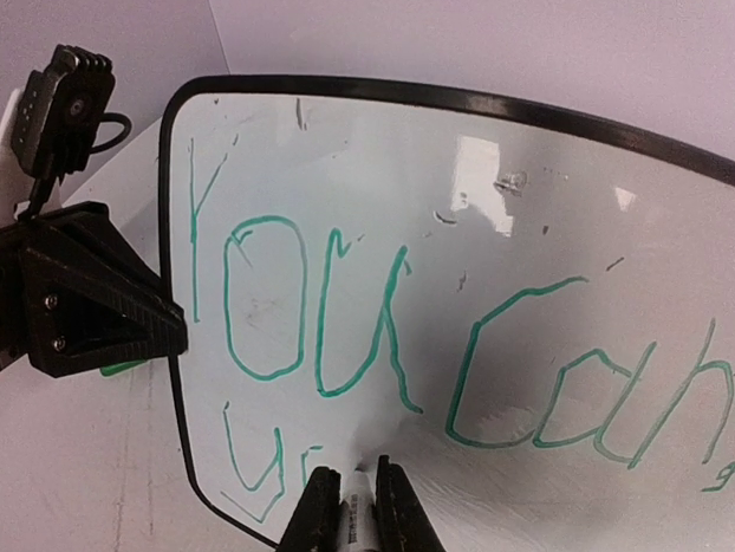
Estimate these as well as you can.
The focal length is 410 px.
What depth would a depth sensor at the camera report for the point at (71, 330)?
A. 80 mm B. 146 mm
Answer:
B
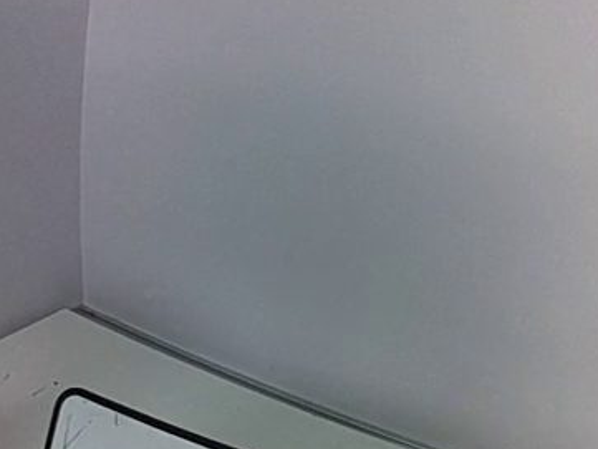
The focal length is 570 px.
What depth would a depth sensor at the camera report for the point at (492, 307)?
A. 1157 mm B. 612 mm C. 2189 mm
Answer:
B
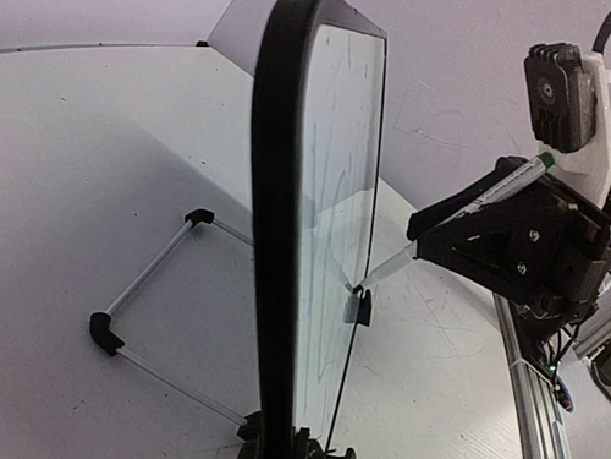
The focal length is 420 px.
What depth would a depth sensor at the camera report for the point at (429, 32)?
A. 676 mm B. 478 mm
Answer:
A
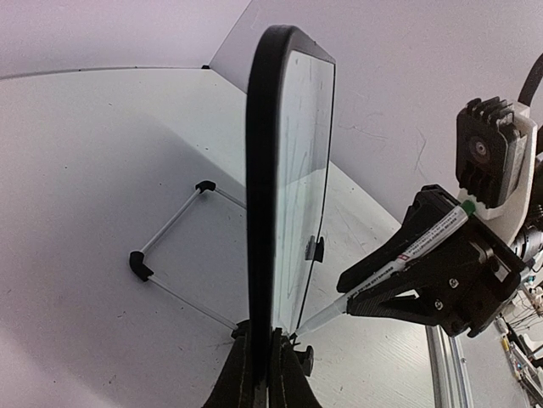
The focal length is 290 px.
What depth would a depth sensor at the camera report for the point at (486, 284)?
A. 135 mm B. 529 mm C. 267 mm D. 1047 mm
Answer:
A
